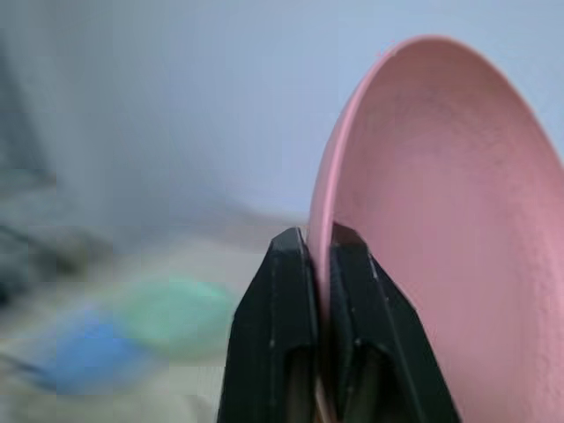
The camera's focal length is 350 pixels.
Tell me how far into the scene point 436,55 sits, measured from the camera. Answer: roughly 12.9 cm
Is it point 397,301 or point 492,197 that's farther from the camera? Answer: point 492,197
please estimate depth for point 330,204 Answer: roughly 7.6 cm
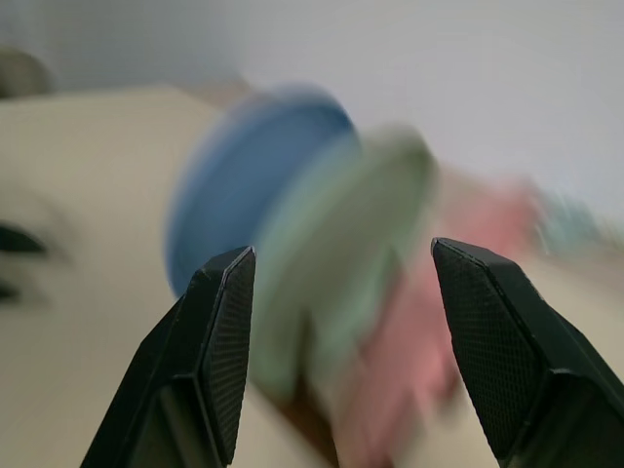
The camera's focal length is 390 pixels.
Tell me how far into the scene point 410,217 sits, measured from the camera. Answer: roughly 24.4 cm
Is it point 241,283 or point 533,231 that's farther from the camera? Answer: point 533,231
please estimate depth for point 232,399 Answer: roughly 7.4 cm
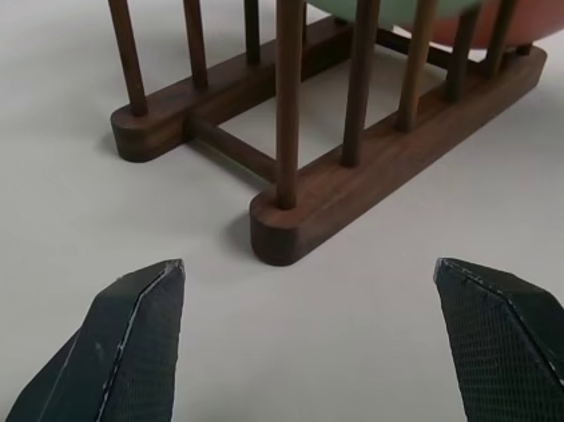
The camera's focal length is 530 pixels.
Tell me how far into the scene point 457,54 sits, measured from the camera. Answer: roughly 24.5 cm
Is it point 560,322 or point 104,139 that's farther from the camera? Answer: point 104,139
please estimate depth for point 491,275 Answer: roughly 9.0 cm
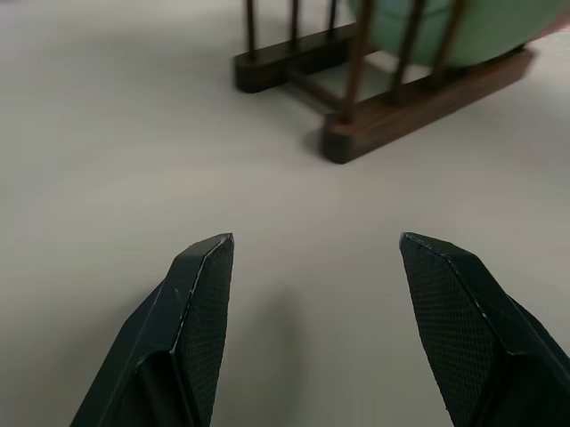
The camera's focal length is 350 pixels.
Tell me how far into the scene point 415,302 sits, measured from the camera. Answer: roughly 9.5 cm
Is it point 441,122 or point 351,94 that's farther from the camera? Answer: point 441,122
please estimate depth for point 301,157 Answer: roughly 20.5 cm
